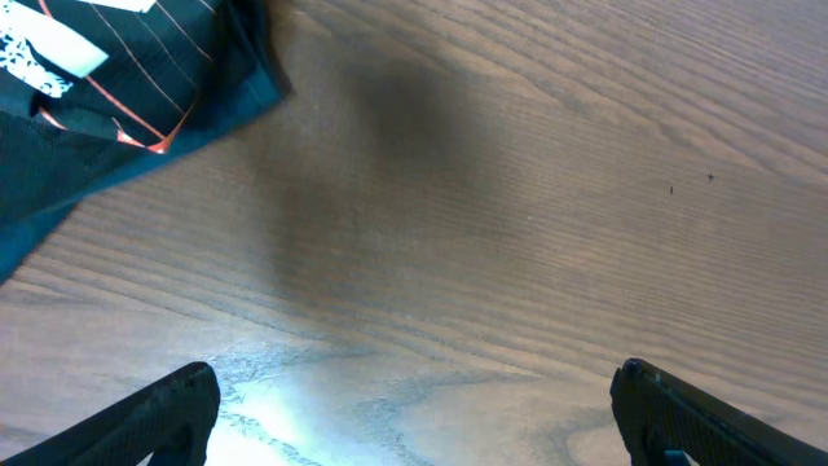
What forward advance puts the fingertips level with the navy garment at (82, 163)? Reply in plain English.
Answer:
Close to 8.9 cm.
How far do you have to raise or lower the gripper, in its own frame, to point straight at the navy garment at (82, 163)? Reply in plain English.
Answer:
Move 2.5 cm up.
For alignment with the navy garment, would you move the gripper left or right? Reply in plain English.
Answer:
Looks like left.
